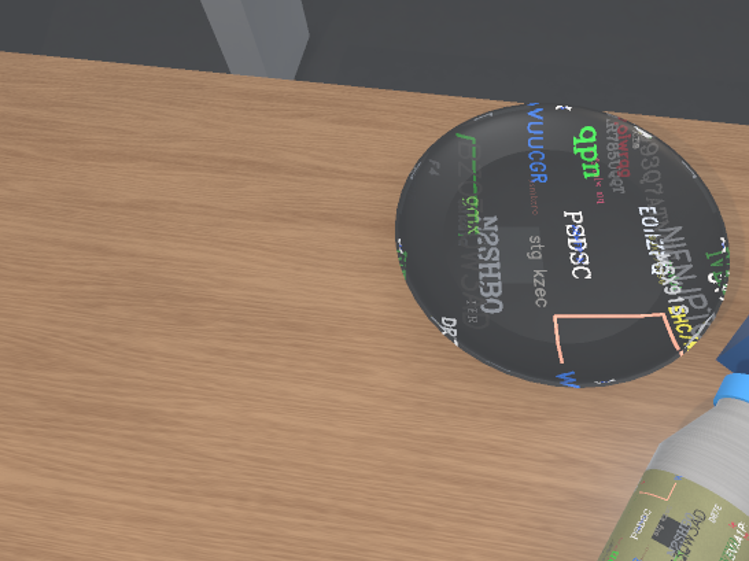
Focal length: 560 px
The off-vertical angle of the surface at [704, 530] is 81°.
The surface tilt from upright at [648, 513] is 35°.
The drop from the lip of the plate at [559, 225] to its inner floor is 0.014 m.
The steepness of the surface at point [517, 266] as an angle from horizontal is 0°.
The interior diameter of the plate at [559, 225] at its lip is 0.188 m.
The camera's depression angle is 63°.
